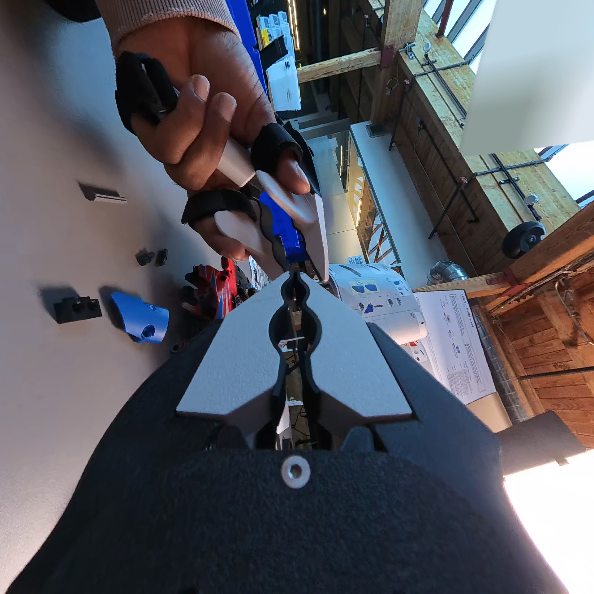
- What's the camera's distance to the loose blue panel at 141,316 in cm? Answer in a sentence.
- From the lens, the loose blue panel at 141,316 is about 15.9cm away.
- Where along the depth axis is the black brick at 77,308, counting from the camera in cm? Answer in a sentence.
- The photo places the black brick at 77,308 at a depth of 12.3cm.
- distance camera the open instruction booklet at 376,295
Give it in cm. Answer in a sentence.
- The range from the camera to the open instruction booklet at 376,295 is 55.5cm.
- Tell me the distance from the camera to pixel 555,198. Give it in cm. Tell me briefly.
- Pixel 555,198 is at a depth of 302.2cm.
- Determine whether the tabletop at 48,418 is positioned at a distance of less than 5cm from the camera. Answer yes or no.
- No.
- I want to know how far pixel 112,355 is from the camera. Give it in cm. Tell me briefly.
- In camera coordinates, pixel 112,355 has a depth of 14.3cm.
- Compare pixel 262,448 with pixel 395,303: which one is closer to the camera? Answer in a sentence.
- Looking at pixel 262,448 and pixel 395,303, the camera sits closer to pixel 262,448.
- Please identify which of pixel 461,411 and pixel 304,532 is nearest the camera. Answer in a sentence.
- Weighing pixel 461,411 against pixel 304,532 for camera distance, the nearer is pixel 304,532.
